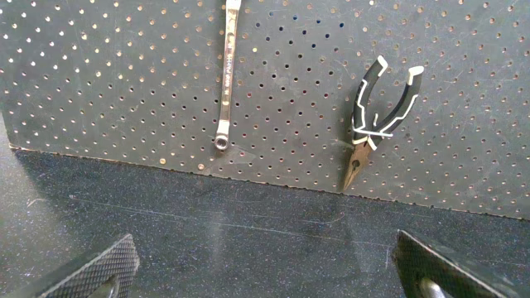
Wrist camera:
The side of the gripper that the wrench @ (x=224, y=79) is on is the left.
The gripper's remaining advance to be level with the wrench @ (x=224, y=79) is 24.0 centimetres.
